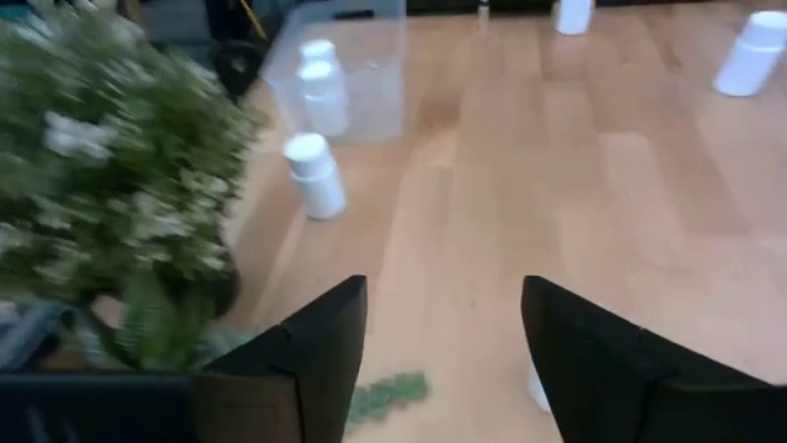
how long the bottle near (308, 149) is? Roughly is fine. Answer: About 3 inches
